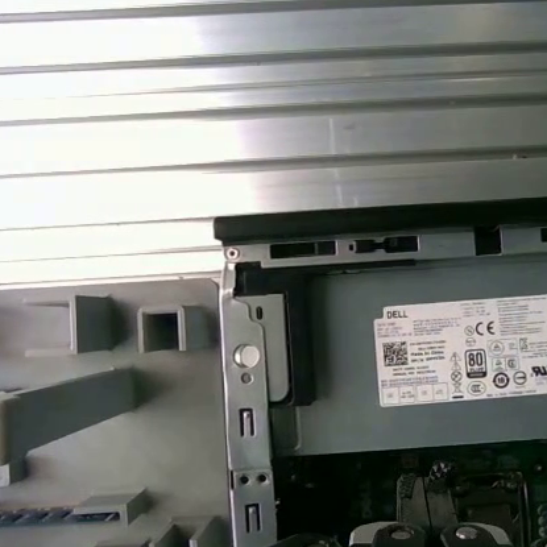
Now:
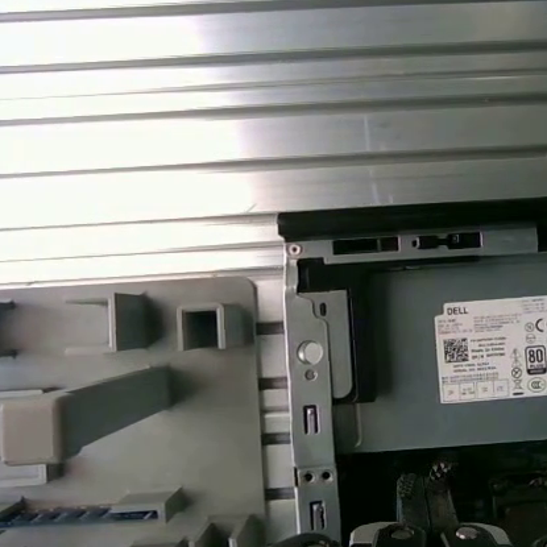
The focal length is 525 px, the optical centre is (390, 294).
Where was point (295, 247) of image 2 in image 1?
[233, 251]
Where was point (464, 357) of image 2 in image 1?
[404, 361]
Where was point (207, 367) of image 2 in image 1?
[172, 368]
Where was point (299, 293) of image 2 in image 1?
[236, 297]
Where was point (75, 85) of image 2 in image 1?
[41, 87]
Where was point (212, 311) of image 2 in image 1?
[174, 313]
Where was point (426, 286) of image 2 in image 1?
[366, 290]
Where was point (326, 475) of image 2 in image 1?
[262, 477]
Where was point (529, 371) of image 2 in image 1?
[468, 374]
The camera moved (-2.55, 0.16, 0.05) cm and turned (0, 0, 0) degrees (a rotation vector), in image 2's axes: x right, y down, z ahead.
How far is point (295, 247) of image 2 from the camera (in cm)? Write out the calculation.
Match in image 1: (233, 251)
Lens distortion: small
With the camera's turn undone = (233, 251) rotated by (0, 0, 0) degrees = (233, 251)
Disparity in x = 233 - 295 = -62 px
Pixels from centre = 233 - 390 = -157 px
Depth = (focal length * move right - pixels from centre * move ahead) / disparity = (525 * (-2.55) - (-157) * 0.05) / (-62) = (-1338.75 - (-7.85)) / (-62) = -1330.9 / (-62) = 21.5 cm
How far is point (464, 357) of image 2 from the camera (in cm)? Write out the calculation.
Match in image 1: (404, 361)
Lens distortion: small
With the camera's turn undone = (404, 361) rotated by (0, 0, 0) degrees = (404, 361)
Disparity in x = 404 - 464 = -60 px
Pixels from centre = 404 - 390 = 14 px
Depth = (focal length * move right - pixels from centre * move ahead) / disparity = (525 * (-2.55) - 14 * 0.05) / (-60) = (-1338.75 - 0.7) / (-60) = -1339.45 / (-60) = 22.3 cm
